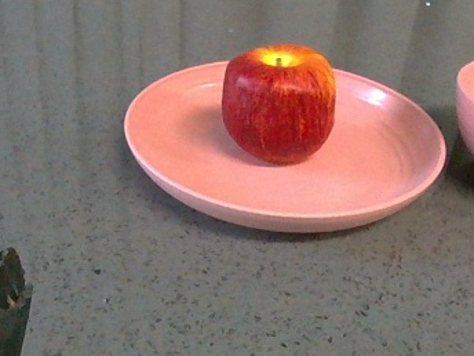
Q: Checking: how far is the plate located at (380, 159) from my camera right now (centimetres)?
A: About 34.8 centimetres from the camera.
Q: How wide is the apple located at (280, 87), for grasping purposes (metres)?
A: roughly 0.065 metres
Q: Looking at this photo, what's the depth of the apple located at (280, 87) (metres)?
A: Depth: 0.308 metres.
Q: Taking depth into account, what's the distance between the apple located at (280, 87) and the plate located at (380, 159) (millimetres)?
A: 91 millimetres
